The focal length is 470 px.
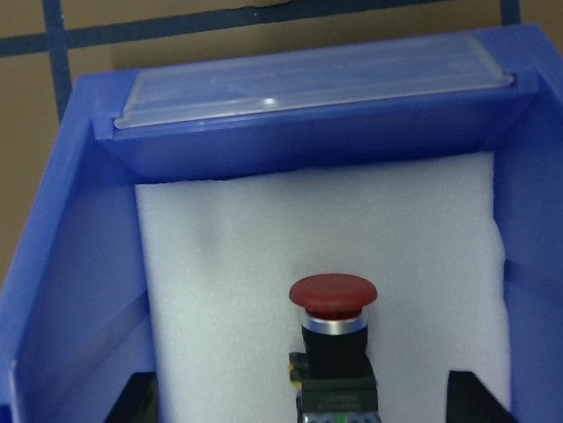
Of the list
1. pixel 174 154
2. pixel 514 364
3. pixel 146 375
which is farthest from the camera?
pixel 514 364

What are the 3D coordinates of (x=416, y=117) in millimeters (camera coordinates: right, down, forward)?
(55, -38, 194)

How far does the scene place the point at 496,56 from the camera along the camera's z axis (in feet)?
0.630

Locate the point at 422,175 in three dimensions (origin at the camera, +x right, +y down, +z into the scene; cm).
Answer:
(6.7, -1.7, 22.7)

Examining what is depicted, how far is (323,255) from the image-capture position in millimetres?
232

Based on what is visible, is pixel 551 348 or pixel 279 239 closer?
pixel 551 348

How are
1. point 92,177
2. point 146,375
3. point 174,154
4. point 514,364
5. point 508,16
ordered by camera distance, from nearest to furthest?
point 146,375 → point 92,177 → point 174,154 → point 514,364 → point 508,16

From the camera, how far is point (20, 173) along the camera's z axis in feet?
0.843

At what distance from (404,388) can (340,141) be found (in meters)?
0.127

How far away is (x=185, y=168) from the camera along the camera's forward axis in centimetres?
22.1

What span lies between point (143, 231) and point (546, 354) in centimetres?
18.6

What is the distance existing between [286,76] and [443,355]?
0.154 metres

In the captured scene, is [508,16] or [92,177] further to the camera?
[508,16]

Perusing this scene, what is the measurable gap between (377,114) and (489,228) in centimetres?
8.5

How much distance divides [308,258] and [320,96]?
8.1 cm

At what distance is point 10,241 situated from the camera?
0.260m

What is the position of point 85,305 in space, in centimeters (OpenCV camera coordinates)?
(-7.1, 3.4, 17.1)

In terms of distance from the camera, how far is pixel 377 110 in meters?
0.189

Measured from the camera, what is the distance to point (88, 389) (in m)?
0.167

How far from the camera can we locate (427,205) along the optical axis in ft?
0.748

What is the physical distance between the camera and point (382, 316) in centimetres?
23.4

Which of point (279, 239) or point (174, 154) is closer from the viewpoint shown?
point (174, 154)

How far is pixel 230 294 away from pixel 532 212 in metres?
0.139
